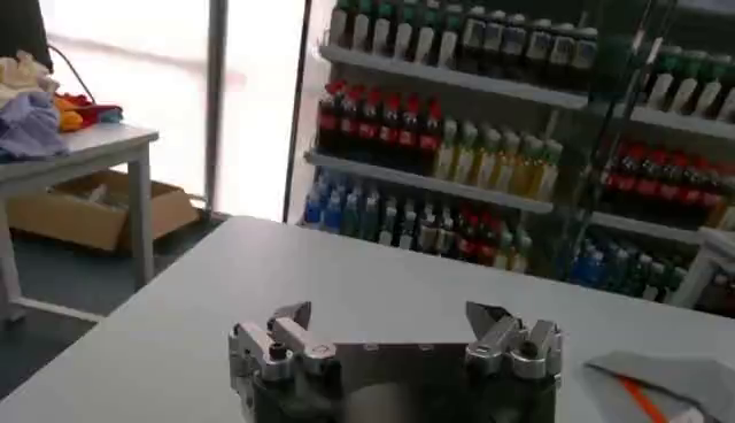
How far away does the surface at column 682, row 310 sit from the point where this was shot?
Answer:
Approx. 0.60 m
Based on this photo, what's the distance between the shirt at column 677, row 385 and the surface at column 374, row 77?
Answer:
Approx. 1.41 m
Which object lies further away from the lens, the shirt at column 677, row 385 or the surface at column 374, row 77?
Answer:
The surface at column 374, row 77
